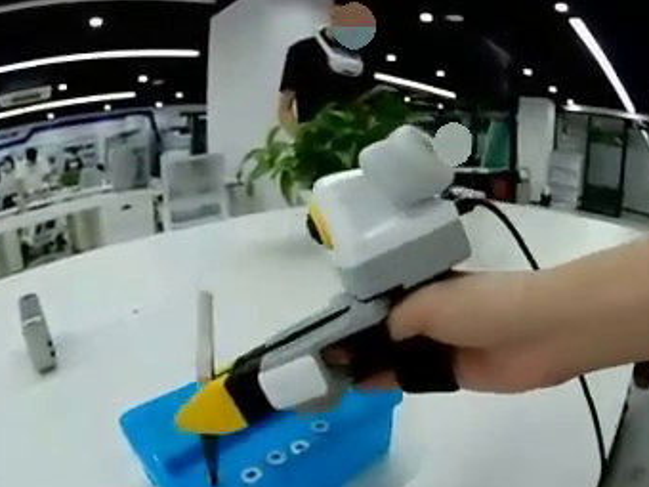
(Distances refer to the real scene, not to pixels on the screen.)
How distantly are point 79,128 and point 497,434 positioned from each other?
624.2cm

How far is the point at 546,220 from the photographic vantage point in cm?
127.9

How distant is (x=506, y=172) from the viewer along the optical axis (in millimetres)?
1822

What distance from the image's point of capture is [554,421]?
280mm

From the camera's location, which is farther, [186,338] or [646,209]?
[646,209]

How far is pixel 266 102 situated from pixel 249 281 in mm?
2631

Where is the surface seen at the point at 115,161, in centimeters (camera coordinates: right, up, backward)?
(-177.4, 75.8, -306.8)

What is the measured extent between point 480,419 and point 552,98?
588.5cm

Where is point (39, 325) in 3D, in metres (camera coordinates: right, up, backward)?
(-0.331, -0.076, -0.373)

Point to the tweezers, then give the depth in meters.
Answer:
(207, 333), 0.209 meters

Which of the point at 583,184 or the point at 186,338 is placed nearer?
the point at 186,338

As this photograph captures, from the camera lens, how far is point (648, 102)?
12.935 feet

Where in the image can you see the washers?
(277, 457)

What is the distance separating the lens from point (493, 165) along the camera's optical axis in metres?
1.79

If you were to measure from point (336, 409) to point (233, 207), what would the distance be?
2950 millimetres

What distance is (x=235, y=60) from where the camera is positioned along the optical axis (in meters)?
3.23

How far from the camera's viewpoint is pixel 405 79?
15.983ft

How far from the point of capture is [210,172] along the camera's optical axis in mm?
2872

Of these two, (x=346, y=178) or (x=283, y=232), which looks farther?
(x=283, y=232)
